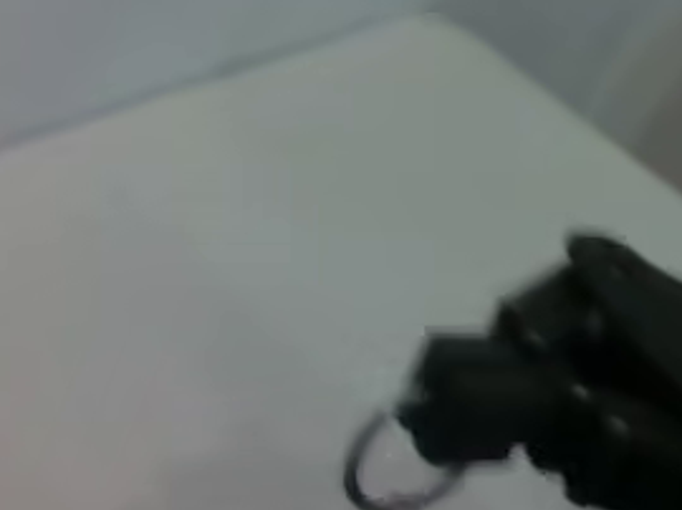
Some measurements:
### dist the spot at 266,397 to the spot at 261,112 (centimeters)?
19.0 centimeters.

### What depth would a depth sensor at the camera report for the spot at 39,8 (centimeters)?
54.9 centimeters.

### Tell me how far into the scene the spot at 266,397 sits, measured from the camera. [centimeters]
59.3 centimeters.

